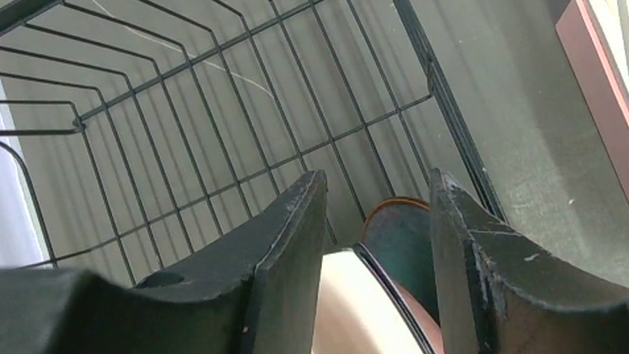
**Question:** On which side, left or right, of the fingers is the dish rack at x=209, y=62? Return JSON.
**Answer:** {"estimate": "left"}

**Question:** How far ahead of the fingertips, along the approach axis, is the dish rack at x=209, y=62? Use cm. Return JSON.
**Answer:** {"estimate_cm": 21.2}

